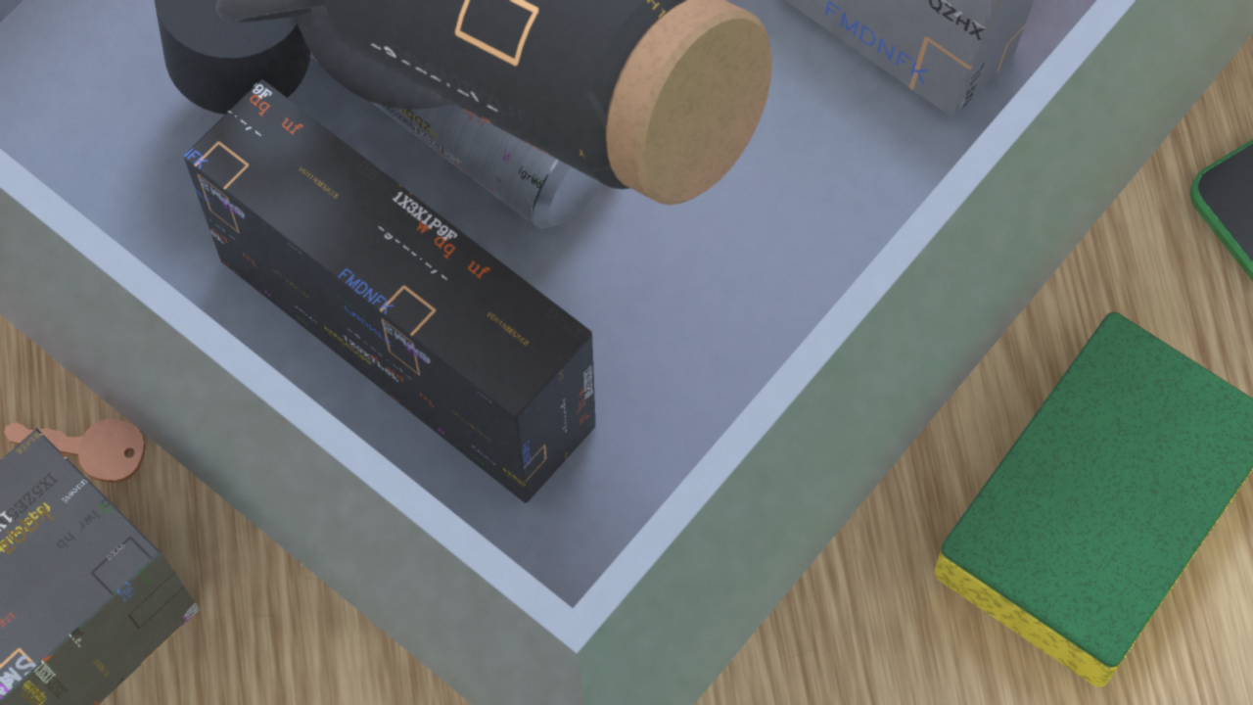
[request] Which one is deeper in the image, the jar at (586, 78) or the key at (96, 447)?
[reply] The key.
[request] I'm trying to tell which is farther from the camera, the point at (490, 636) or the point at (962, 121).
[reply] The point at (962, 121).
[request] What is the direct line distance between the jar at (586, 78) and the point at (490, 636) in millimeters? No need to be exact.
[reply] 171 mm.
